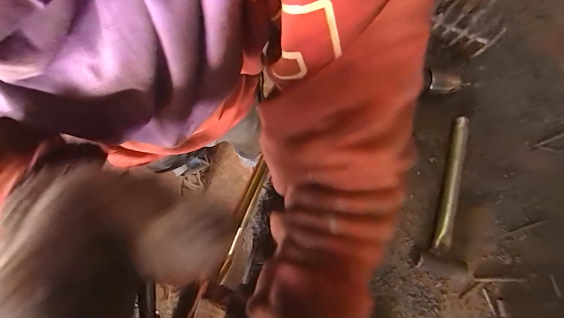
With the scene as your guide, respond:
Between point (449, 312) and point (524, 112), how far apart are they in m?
0.34

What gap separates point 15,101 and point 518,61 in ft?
2.23

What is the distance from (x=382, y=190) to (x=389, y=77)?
0.08m

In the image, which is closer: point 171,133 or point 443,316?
point 171,133

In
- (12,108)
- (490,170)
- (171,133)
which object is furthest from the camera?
(490,170)

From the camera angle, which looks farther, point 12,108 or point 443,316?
point 443,316

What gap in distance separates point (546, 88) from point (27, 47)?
0.67 m

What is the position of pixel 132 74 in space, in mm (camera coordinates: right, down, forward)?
(-95, -53, 187)

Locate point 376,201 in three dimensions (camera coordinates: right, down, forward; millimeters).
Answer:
(65, 29, 204)

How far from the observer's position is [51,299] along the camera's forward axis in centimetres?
9.6

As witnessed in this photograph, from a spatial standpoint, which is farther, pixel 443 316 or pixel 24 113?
pixel 443 316

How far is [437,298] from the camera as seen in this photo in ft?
1.42

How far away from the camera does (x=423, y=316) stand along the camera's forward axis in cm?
42.9

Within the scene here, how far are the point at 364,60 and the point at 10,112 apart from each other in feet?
0.73

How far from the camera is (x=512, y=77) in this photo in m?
0.51

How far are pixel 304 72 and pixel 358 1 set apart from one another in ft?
0.18

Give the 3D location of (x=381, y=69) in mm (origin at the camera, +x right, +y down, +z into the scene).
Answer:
(58, -52, 174)

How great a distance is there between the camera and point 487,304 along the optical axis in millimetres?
429

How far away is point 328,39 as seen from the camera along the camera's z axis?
0.569ft

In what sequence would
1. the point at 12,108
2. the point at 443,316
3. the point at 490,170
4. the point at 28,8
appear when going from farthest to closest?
the point at 490,170, the point at 443,316, the point at 12,108, the point at 28,8

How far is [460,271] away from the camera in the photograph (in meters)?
0.41

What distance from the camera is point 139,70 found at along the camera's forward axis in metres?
0.18

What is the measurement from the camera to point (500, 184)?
471 millimetres
